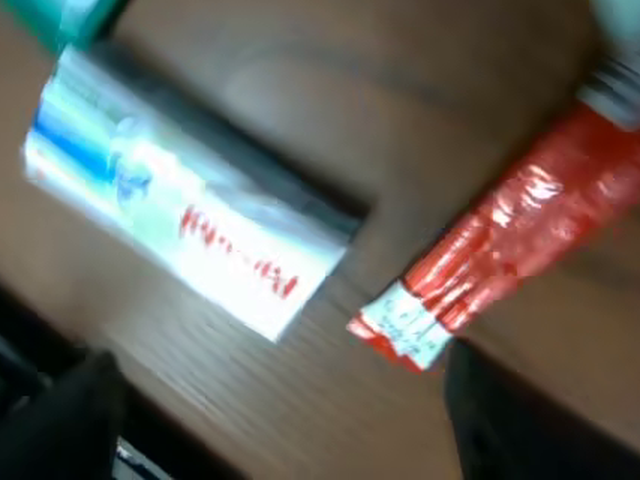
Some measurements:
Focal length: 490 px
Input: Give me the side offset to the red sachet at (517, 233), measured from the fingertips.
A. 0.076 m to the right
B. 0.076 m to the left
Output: A
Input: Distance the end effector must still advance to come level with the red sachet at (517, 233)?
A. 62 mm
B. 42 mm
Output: A
